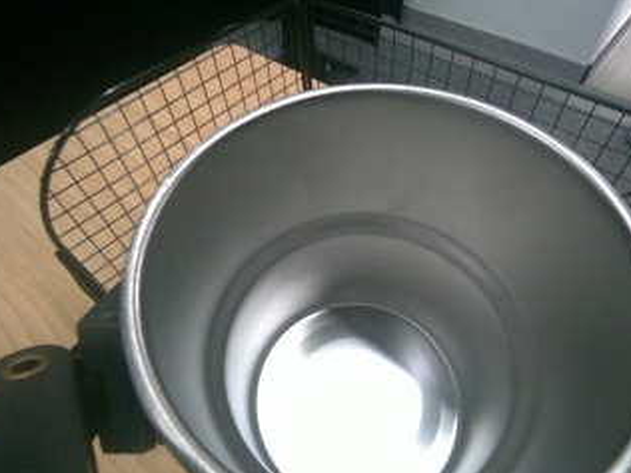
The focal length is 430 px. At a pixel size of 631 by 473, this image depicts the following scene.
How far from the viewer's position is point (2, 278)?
354 mm

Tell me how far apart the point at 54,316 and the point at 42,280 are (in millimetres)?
40

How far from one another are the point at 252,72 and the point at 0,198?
298 mm

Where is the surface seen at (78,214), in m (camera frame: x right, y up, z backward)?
(-0.210, 0.020, -0.392)

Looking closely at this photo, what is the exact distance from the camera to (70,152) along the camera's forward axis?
44.7 centimetres

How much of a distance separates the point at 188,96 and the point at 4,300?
278 mm

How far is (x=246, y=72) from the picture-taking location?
0.523m

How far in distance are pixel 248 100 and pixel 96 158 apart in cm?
16.8

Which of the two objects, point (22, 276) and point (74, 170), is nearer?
point (22, 276)

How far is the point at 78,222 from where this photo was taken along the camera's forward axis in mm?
383

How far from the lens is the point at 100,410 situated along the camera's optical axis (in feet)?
0.231

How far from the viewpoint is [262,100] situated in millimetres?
483

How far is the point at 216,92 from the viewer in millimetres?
501

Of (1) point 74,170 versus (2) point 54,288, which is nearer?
(2) point 54,288

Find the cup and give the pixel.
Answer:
(396,288)

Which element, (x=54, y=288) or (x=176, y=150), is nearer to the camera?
(x=54, y=288)

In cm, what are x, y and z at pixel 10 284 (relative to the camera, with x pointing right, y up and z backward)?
(-24.1, -3.8, -35.0)

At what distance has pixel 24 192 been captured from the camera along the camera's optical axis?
41.5cm
